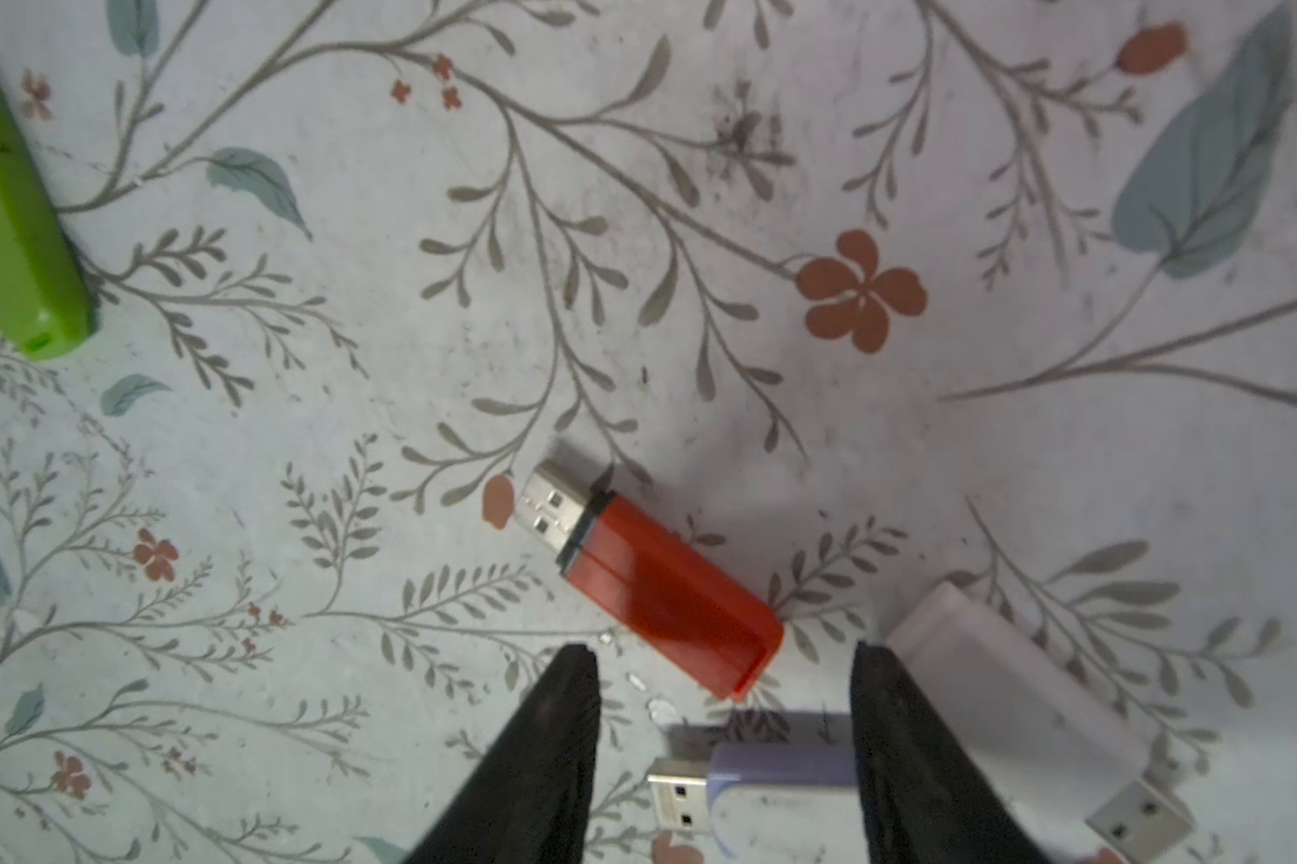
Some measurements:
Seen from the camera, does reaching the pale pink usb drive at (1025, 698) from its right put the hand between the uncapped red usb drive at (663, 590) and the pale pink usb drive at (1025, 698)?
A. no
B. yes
A
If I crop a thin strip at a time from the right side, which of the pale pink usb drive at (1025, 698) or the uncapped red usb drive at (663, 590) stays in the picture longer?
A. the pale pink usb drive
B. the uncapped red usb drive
B
